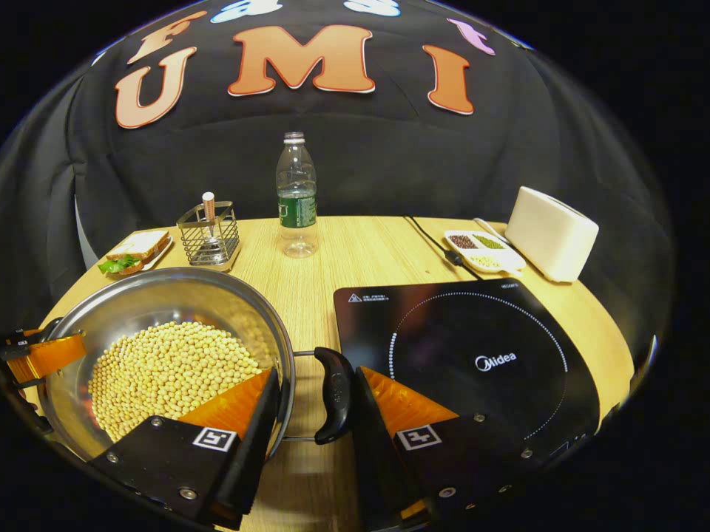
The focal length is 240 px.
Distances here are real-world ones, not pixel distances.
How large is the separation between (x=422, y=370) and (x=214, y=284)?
211mm

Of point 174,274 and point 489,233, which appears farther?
point 489,233

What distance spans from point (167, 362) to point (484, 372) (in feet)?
0.981

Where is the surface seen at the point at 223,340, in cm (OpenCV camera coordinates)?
(-13.0, 8.6, 20.1)

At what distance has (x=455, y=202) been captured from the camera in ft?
2.181

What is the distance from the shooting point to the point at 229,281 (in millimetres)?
199

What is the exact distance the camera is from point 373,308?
0.757 ft

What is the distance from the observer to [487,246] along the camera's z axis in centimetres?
45.4

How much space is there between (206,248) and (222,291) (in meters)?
0.177

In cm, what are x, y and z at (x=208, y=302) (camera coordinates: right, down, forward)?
(-15.3, 4.4, 21.1)

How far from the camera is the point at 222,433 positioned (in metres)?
0.056

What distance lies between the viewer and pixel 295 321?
0.879 feet

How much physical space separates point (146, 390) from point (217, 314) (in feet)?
0.413

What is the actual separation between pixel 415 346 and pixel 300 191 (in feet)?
0.917

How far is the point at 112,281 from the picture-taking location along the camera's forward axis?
0.264m

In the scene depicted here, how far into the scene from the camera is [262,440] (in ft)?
0.241

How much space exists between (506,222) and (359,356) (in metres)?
0.855

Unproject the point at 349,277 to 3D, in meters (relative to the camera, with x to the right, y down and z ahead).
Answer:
(-0.008, 0.019, 0.353)

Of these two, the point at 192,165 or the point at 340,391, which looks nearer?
the point at 340,391

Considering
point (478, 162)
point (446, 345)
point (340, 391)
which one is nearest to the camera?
point (340, 391)

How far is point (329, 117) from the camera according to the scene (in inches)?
18.13

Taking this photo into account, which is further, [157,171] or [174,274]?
[157,171]

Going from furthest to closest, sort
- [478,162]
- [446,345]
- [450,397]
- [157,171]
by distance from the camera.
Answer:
1. [478,162]
2. [157,171]
3. [446,345]
4. [450,397]
